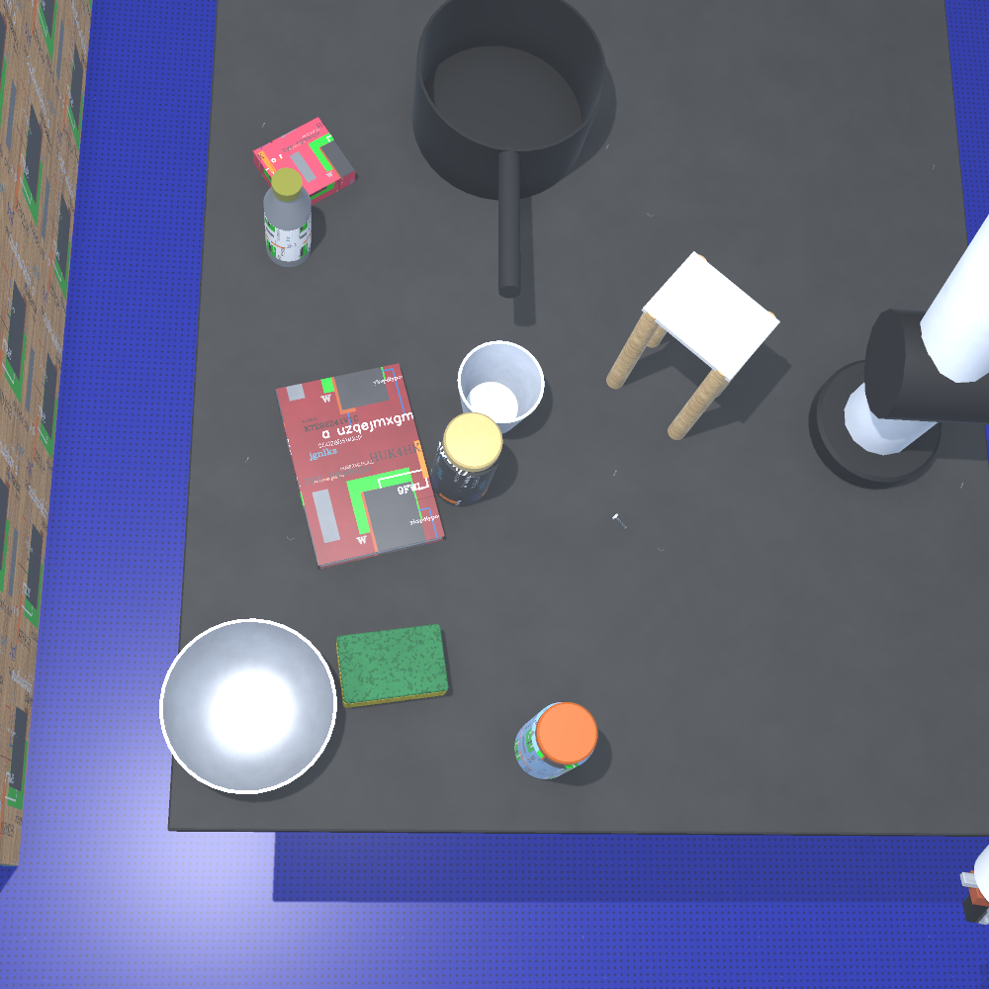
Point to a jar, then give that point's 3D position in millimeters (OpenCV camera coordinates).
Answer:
(466, 458), at (-27, -34, 1394)

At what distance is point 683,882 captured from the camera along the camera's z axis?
7.644ft

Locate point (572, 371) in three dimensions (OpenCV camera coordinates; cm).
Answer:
(8.3, -13.2, 157.4)

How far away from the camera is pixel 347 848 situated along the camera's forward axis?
228.1 cm

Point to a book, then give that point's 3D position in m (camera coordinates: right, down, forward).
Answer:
(359,466), at (-0.138, -0.029, 1.497)

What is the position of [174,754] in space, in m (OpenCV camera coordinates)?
(-0.296, 0.240, 1.359)

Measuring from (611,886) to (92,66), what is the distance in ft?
5.439

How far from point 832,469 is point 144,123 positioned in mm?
1527

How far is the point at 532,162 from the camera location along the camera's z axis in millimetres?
1539

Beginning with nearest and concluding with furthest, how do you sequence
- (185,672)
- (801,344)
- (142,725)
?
(185,672)
(801,344)
(142,725)

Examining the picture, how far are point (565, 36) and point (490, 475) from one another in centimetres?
51.9

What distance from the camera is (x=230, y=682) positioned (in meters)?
1.437

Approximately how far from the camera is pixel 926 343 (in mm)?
1360

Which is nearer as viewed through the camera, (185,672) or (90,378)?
(185,672)

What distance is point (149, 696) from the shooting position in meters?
2.306

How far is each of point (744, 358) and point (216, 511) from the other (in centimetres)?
54.6

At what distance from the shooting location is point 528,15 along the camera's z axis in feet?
5.270

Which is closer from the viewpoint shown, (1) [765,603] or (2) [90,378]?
(1) [765,603]

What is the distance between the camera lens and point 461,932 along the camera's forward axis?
7.440 feet
